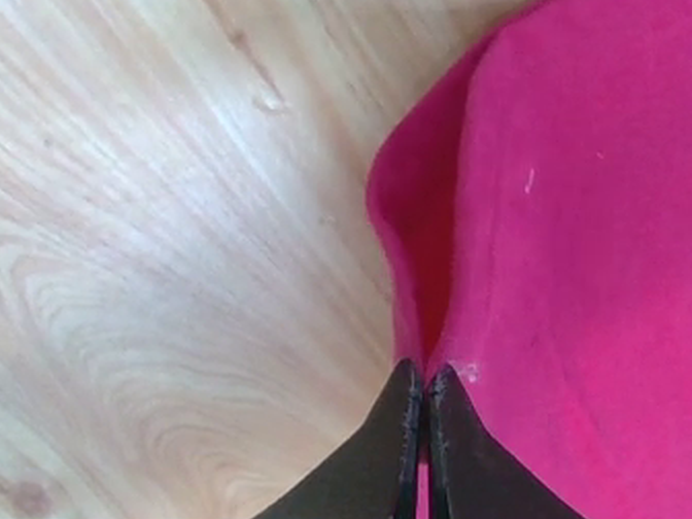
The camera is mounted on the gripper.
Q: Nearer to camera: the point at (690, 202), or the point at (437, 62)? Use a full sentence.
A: Looking at the point at (690, 202) and the point at (437, 62), what sits nearer the lens is the point at (437, 62).
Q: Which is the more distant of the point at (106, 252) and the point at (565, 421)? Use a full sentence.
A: Out of the point at (106, 252) and the point at (565, 421), the one further from the camera is the point at (565, 421).
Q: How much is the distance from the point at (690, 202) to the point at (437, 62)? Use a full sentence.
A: The distance separating the point at (690, 202) and the point at (437, 62) is roughly 3.9 in.
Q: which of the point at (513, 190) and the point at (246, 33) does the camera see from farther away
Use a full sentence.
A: Measured from the camera, the farther of the point at (513, 190) and the point at (246, 33) is the point at (513, 190).
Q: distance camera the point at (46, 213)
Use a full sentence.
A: The z-distance from the camera to the point at (46, 213) is 8.5 in.
